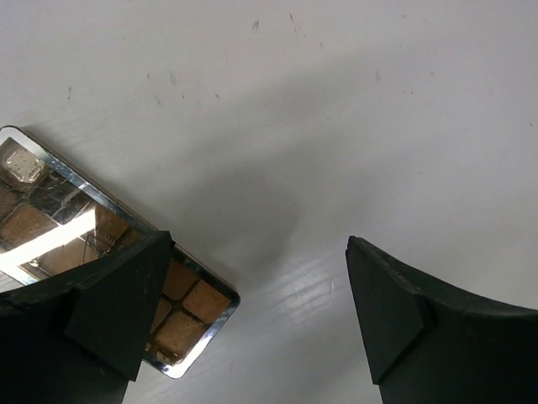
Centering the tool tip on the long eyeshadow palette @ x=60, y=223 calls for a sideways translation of 8.7 cm left.
